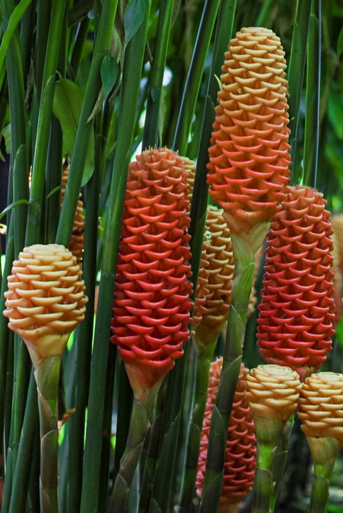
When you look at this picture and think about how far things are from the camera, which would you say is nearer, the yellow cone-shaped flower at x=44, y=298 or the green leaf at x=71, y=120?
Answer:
The yellow cone-shaped flower
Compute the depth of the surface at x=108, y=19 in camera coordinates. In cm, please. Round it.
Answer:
96cm
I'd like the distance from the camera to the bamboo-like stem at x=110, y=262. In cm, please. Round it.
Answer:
96cm
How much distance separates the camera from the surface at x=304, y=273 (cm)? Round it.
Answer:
100cm
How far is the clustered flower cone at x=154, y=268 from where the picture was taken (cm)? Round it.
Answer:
94cm
